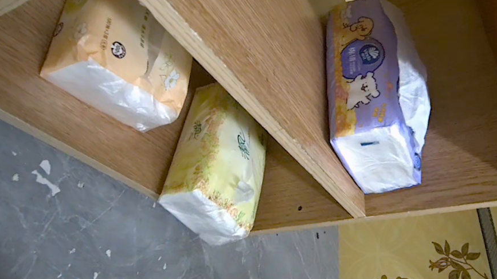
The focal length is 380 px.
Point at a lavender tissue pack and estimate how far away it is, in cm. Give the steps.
Pixel: (378, 101)
Opposite edges: (327, 97), (427, 92)
Apparent size = sqrt((427 - 327)^2 + (97 - 92)^2) = 100 px
Physical size ≈ 7.5 cm
Depth = focal length * physical size / apparent size = 380 * 7.5 / 100 = 28.5 cm
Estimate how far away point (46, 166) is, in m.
0.28
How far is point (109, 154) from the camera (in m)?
0.30
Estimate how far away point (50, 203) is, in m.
0.27
